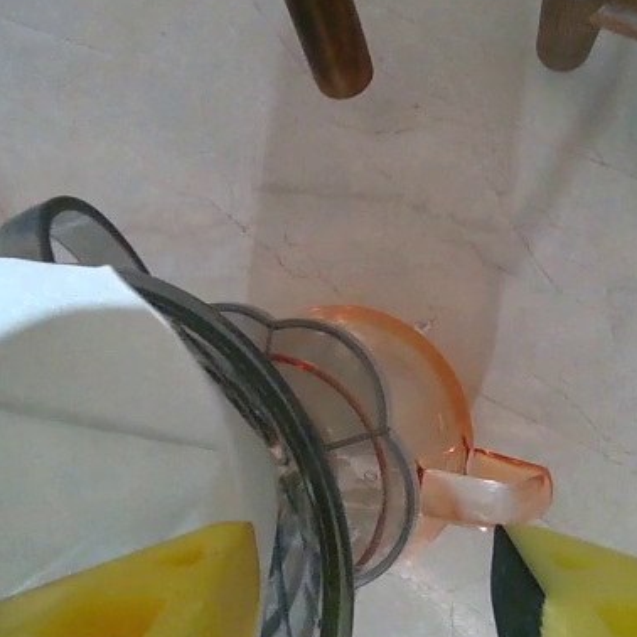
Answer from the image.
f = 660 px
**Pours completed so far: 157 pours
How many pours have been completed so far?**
So far, 157 pours have been completed.

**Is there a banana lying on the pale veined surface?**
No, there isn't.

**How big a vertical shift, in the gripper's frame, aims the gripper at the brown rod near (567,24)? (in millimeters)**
up 62

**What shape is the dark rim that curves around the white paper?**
The dark rim is round, curving in an arc.

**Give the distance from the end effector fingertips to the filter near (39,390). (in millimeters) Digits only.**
81

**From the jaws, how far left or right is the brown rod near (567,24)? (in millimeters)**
right 54

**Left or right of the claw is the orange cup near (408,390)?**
right

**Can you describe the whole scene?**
A dark-rimmed holder with a white paper liner sits above a clear, orange-tinted cup with a handle. They are over a pale, marble-like surface with thin veins, with brown rounded pieces at the top of the view. Yellow gripper fingers show along the bottom edge.

